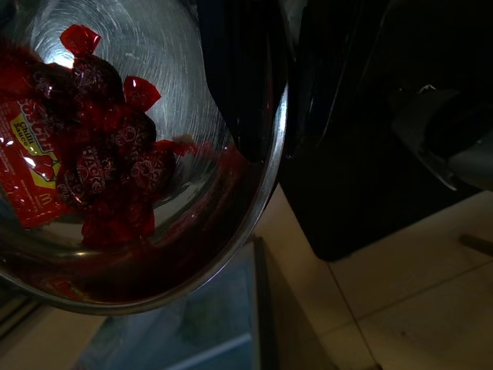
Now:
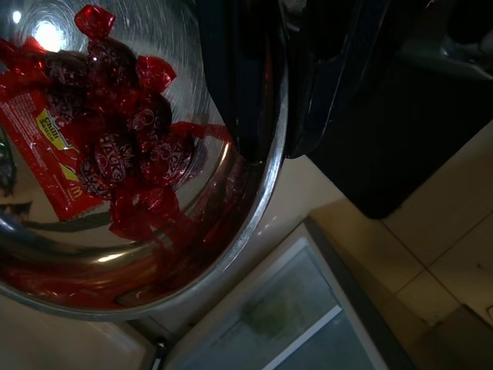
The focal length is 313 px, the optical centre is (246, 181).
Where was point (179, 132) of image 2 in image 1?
moved
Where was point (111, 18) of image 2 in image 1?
moved
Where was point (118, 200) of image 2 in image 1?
moved
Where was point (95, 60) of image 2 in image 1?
moved
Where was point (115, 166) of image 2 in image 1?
moved
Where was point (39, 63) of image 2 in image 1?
moved
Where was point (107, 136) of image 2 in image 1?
moved
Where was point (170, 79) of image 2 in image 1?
moved
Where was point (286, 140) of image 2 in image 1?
on the gripper
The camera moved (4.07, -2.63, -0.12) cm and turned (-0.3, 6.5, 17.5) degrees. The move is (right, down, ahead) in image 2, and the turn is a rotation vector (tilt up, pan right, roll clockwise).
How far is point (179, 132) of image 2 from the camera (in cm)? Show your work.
Same point in image 1: it moved, so can't triangulate
Depth ≈ 13.1 cm
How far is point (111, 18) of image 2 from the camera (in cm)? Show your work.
Same point in image 1: it moved, so can't triangulate
Depth ≈ 13.1 cm
